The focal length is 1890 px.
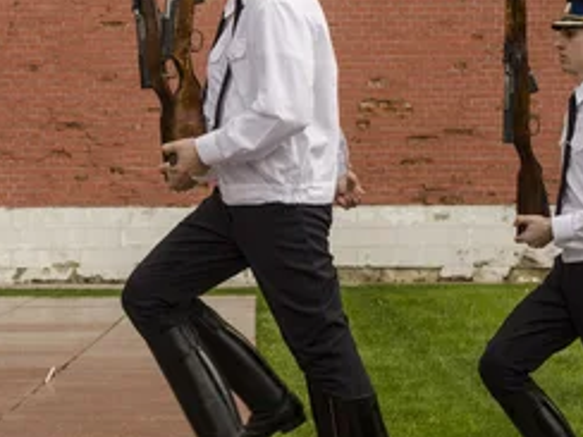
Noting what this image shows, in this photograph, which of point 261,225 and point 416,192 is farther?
point 416,192

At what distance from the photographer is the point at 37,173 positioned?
18.9m

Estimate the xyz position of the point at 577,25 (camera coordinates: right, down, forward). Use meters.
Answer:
(0.83, -0.56, 5.54)

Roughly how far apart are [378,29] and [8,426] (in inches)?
448

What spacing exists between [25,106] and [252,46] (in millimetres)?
14008

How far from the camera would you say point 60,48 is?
18.8 m

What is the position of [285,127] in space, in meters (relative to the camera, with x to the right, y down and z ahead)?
(-0.02, -0.24, 5.01)

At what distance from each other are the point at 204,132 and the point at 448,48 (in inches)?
543

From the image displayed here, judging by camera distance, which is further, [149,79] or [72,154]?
[72,154]

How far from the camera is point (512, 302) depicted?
16.3 meters

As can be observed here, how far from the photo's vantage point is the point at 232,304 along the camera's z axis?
15933 mm

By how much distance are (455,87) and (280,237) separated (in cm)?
1403

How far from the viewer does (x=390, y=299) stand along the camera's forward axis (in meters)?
16.8

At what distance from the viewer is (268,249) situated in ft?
16.8

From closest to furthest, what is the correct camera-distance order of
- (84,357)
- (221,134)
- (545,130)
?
(221,134) → (84,357) → (545,130)

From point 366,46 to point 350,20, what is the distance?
31 centimetres

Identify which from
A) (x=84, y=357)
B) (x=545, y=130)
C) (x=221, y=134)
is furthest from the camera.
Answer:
(x=545, y=130)

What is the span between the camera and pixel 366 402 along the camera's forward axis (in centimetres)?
510

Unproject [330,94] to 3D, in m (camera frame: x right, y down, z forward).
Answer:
(0.11, -0.34, 5.24)

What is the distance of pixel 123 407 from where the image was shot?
8764 mm

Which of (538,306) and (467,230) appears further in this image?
(467,230)

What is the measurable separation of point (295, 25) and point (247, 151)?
0.37 m

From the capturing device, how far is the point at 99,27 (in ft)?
61.8
